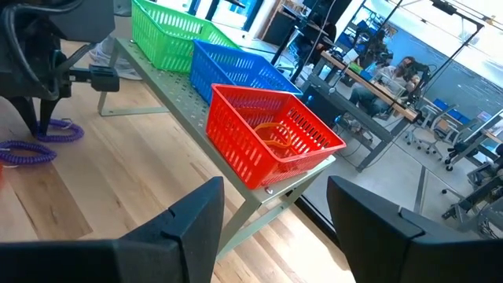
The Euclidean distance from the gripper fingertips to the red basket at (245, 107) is 0.213 m.
